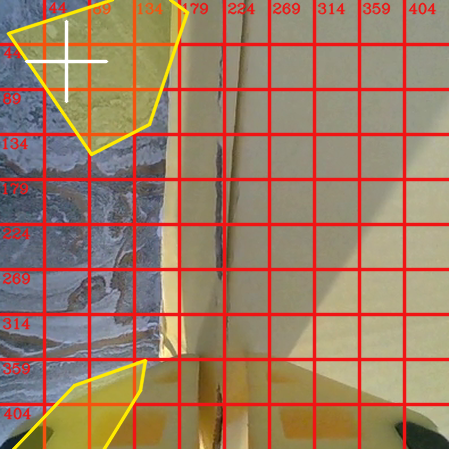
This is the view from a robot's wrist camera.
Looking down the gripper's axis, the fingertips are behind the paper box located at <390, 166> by 3 cm.
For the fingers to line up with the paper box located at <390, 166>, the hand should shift 4 cm to the right.
